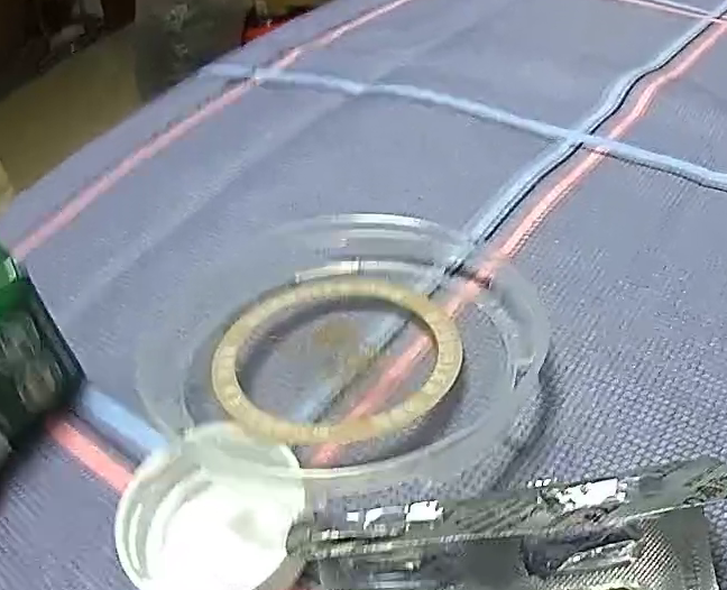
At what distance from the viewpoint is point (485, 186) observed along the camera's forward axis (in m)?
0.209

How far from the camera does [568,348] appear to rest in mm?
155

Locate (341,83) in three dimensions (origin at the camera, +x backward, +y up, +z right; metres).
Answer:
(-0.285, 0.090, -0.012)

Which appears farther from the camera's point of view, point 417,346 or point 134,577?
point 417,346

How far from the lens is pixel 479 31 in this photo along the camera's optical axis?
0.311m

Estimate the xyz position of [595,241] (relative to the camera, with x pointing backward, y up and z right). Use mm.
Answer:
(-182, 16, 62)

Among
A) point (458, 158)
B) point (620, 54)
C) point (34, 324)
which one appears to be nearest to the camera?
point (34, 324)

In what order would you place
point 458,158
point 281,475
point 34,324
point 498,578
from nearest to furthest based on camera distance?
point 498,578, point 281,475, point 34,324, point 458,158

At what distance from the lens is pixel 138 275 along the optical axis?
0.682ft

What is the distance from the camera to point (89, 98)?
259.5 centimetres

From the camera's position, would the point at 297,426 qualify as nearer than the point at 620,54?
Yes

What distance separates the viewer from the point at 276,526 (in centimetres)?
13.1

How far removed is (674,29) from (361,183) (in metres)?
0.191

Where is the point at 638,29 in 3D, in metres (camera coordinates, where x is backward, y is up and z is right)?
(-0.298, 0.133, 0.124)

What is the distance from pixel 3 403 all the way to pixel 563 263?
0.148m

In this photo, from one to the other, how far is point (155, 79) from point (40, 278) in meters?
2.173

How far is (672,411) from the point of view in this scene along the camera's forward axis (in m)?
0.137

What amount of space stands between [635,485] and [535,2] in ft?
0.995

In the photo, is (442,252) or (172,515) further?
(442,252)

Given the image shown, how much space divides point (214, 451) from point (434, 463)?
47 mm

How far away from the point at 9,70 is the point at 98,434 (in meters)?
3.785

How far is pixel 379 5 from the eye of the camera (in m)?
0.363

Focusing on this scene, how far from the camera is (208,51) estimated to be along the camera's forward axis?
2120 mm
